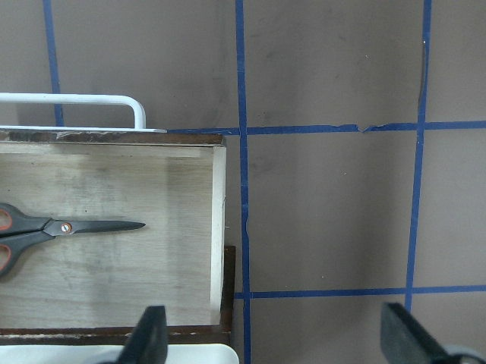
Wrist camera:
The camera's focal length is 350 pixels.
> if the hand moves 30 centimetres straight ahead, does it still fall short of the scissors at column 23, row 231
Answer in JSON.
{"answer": false}
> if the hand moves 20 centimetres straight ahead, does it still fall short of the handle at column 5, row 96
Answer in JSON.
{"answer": false}
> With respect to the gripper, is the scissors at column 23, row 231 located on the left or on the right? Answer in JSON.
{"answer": "left"}
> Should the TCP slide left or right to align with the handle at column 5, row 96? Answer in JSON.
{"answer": "left"}
